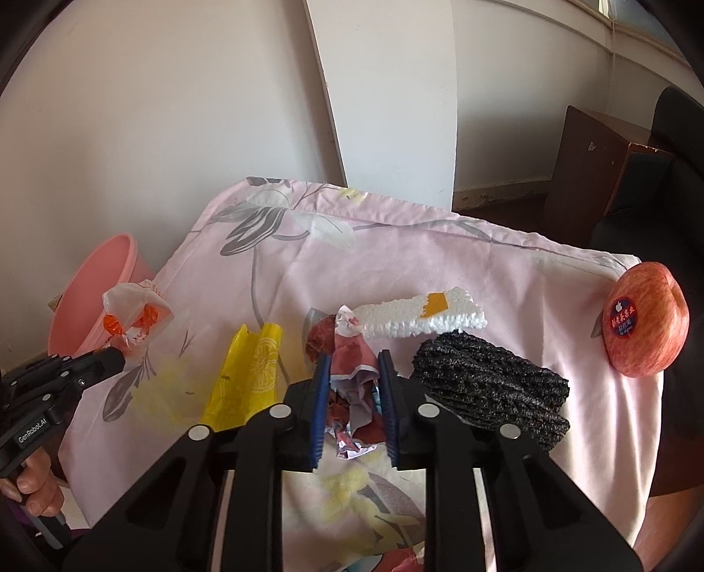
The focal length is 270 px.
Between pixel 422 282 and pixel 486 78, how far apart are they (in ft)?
2.76

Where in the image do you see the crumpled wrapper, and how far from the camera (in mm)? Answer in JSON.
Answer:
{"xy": [352, 365], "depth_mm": 114}

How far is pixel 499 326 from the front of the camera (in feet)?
0.55

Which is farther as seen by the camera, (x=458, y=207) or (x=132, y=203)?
(x=458, y=207)

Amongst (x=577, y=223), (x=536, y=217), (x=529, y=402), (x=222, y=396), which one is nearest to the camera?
(x=529, y=402)

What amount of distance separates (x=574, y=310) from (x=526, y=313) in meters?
0.04

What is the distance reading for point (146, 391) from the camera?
17.3 cm

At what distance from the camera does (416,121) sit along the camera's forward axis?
0.48 m

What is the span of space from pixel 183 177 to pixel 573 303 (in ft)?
2.52

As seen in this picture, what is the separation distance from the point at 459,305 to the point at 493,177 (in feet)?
3.30

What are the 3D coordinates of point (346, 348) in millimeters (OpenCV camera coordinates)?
(-3, 27, 124)

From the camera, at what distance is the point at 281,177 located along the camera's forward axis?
629 mm

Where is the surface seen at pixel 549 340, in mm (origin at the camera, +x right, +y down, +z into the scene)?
(134, 35, 147)

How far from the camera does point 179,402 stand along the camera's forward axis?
166mm

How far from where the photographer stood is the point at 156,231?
62.9 centimetres

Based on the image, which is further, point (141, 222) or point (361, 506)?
point (141, 222)

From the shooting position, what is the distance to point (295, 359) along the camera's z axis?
0.18 m

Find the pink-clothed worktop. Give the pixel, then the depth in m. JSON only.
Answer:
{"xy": [396, 246], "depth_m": 0.223}

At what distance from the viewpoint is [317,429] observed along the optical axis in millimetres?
75
